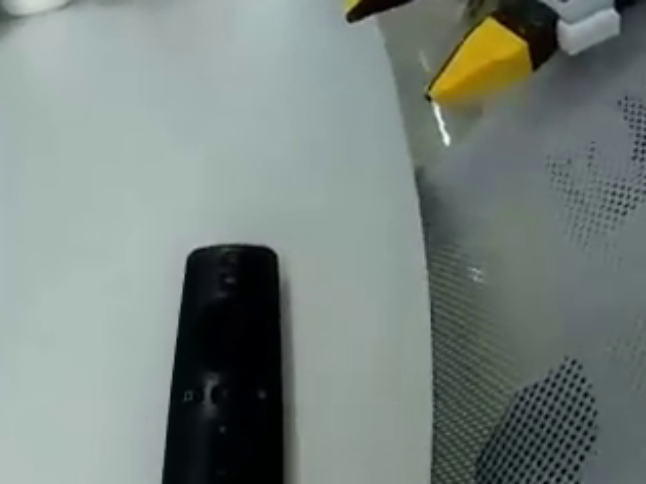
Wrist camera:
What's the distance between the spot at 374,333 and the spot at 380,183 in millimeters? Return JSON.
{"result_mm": 105}
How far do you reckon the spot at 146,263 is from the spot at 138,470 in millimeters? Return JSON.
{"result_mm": 89}
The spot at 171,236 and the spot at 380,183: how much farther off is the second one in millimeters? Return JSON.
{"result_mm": 65}
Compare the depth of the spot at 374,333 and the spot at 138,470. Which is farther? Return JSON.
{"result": "spot at 374,333"}
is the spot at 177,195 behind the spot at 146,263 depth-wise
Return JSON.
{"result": true}
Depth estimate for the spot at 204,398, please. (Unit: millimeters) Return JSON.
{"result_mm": 121}
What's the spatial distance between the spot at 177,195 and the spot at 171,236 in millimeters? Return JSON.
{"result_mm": 29}
